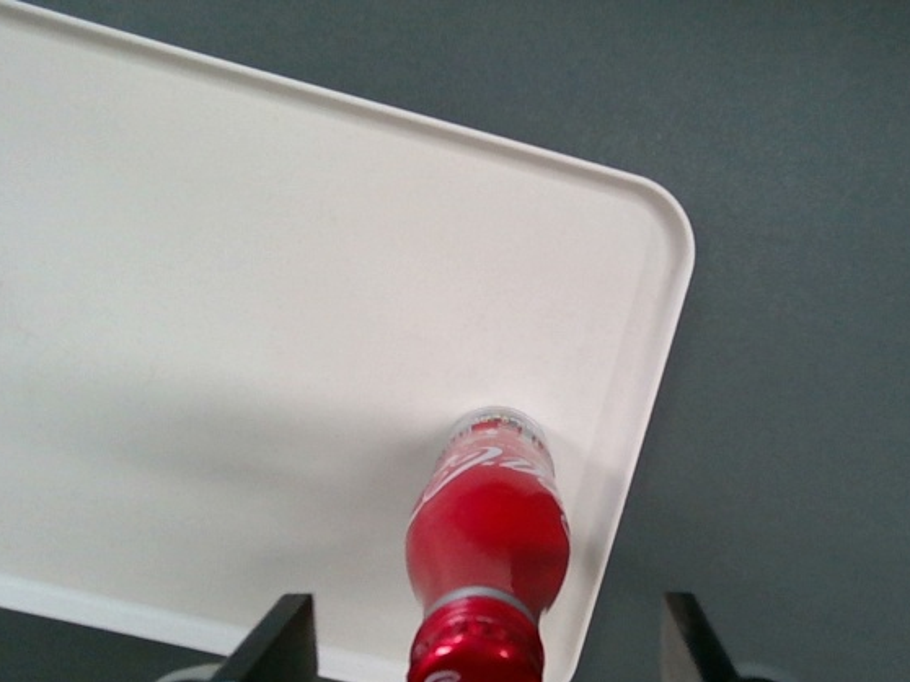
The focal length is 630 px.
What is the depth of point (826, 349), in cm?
30.1
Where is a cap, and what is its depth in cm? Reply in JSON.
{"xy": [475, 673], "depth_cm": 13.4}
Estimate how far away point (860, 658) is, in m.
0.326
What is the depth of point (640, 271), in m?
0.291
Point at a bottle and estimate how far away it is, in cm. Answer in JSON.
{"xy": [486, 542], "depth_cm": 17.3}
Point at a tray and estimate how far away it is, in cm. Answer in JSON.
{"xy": [265, 278], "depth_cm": 28.2}
